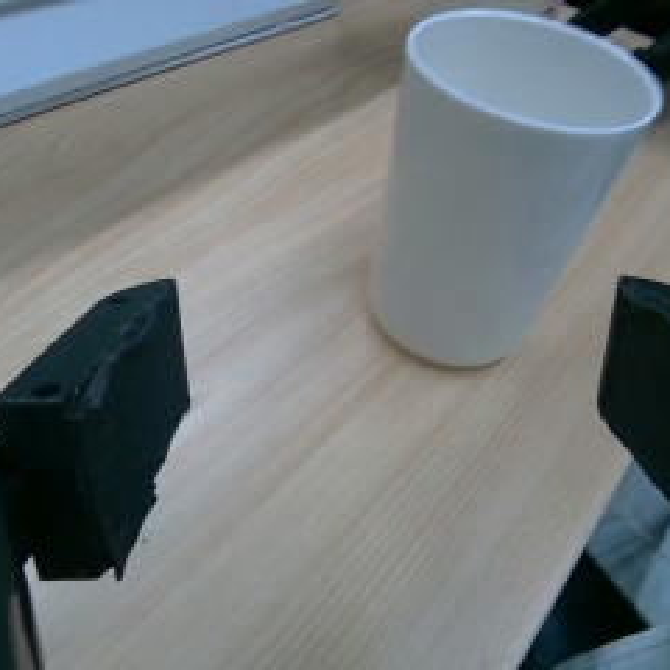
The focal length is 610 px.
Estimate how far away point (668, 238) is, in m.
0.306
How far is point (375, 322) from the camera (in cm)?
24.2
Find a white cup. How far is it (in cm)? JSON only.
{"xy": [512, 180], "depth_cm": 16.3}
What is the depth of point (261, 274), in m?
0.250
